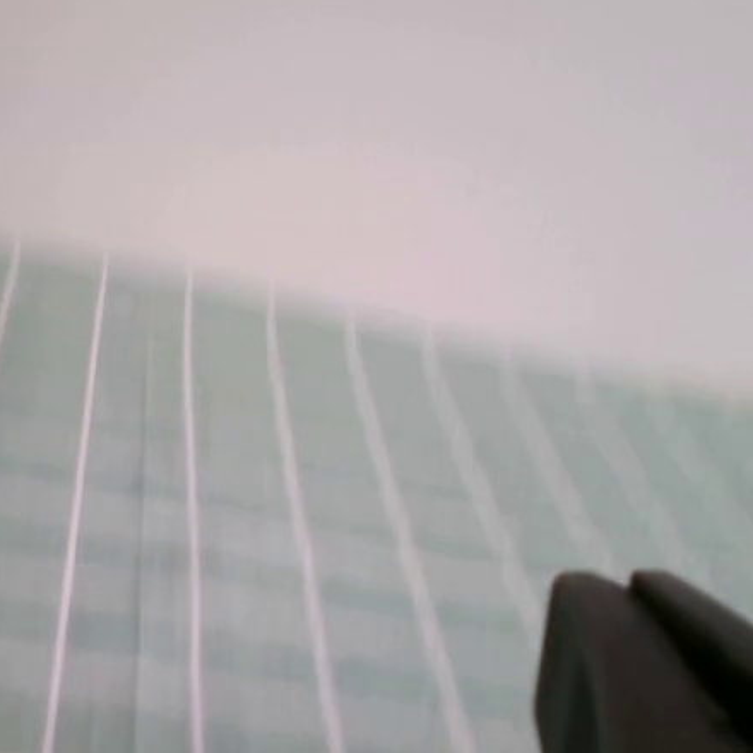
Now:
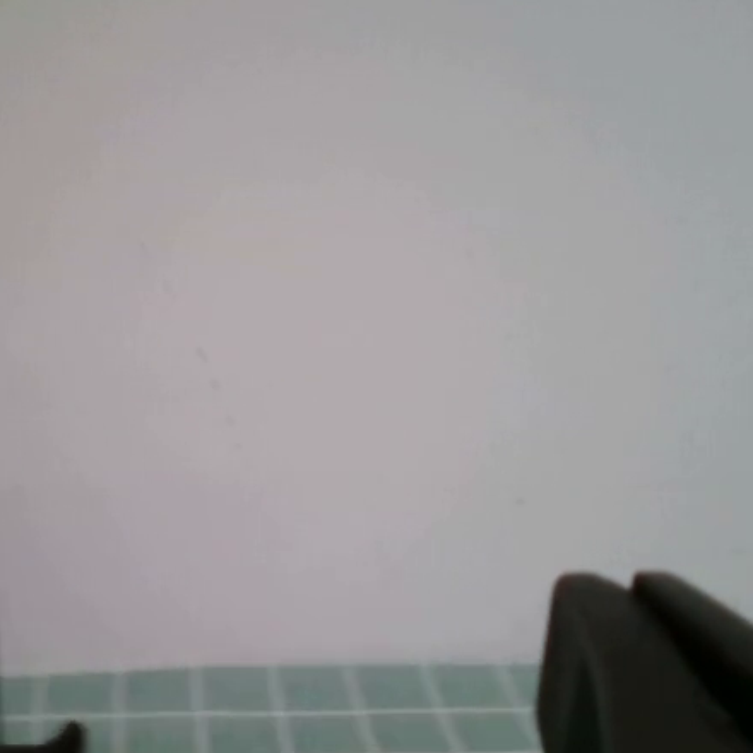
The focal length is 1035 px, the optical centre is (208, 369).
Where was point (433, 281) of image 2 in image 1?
out of view
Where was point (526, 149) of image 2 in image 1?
out of view
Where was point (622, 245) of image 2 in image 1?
out of view
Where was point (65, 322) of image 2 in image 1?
out of view
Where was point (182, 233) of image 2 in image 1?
out of view
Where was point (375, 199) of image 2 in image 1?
out of view
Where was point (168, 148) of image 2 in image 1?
out of view
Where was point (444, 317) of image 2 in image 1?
out of view
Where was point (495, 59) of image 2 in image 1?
out of view
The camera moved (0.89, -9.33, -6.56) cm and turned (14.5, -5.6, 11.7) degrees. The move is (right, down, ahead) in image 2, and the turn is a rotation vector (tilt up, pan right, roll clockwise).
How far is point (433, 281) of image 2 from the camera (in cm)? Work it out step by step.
Same point in image 1: out of view, so can't triangulate
Depth by eye ≈ 51.6 cm
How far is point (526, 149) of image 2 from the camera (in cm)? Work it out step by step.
Same point in image 1: out of view, so can't triangulate
Depth by eye ≈ 49.2 cm
